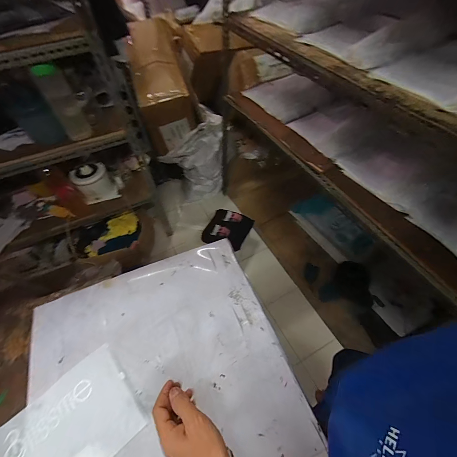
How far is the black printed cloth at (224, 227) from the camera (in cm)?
146.0
